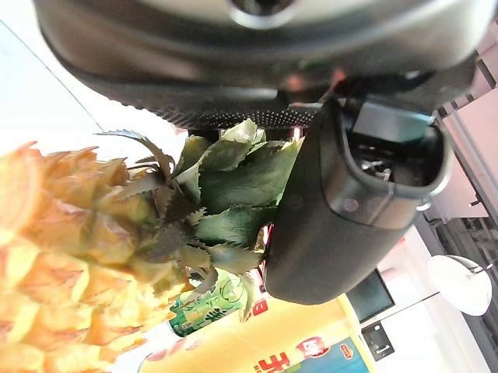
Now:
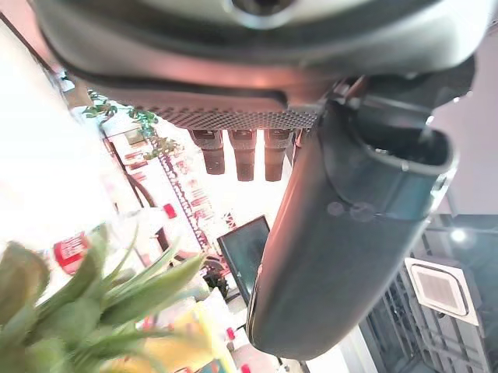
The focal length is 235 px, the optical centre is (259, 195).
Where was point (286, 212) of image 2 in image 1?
moved
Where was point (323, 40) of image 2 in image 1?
on the gripper
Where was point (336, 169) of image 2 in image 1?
moved
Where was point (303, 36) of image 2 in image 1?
on the gripper
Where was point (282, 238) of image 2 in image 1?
moved
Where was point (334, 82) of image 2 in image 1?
on the gripper
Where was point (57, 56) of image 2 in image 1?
on the gripper
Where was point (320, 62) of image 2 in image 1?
on the gripper
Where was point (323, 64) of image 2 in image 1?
on the gripper
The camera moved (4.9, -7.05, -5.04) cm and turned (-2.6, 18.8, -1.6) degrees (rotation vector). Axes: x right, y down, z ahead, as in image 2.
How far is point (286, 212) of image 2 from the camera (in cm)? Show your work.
Same point in image 1: it moved, so can't triangulate
Depth by eye ≈ 6.8 cm
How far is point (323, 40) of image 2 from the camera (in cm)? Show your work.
Same point in image 1: it moves with the camera, so can't triangulate
Depth by eye ≈ 4.0 cm
